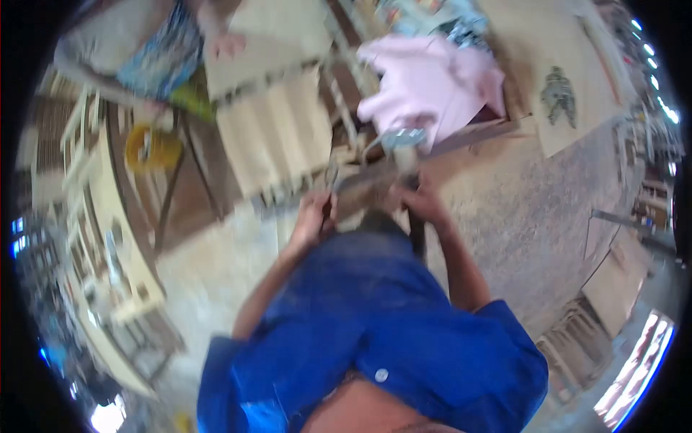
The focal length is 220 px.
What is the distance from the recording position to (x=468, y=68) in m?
0.43

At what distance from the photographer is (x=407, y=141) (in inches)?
14.46

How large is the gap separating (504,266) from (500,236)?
12.32 inches

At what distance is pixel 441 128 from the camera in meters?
0.47

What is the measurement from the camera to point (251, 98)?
583 millimetres

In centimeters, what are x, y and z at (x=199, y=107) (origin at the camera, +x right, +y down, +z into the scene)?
(-76.4, -51.8, 82.9)

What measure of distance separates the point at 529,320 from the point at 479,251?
1.79 m

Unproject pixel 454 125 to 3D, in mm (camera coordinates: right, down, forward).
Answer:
(258, -215, 487)

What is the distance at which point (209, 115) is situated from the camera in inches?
38.17

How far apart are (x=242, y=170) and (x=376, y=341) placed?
2.014 feet

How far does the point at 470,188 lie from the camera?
1.41 metres

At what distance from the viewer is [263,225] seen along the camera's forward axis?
130.2 cm

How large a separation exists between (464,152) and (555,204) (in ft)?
4.12

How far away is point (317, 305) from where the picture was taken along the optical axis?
25.2cm

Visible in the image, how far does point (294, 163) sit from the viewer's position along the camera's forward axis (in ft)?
2.06

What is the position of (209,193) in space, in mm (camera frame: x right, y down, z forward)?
(-920, -113, 1219)

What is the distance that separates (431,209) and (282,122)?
0.49 meters
